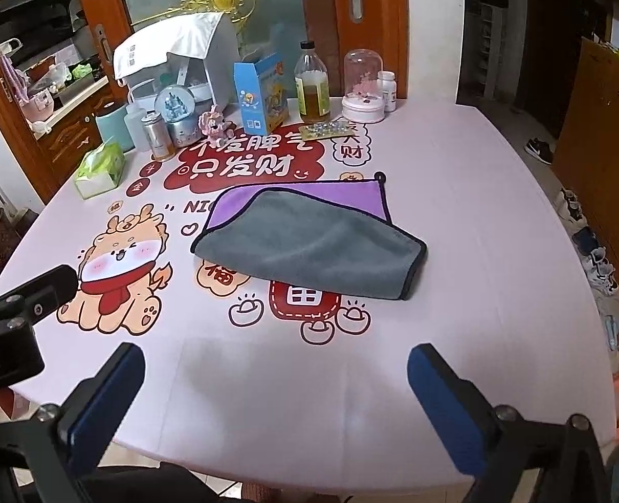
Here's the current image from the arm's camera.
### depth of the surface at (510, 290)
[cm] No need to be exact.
38 centimetres

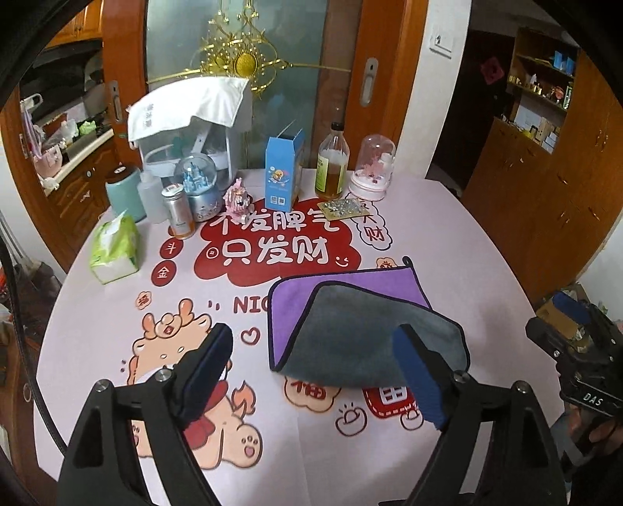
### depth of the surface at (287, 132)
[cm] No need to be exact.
44 centimetres

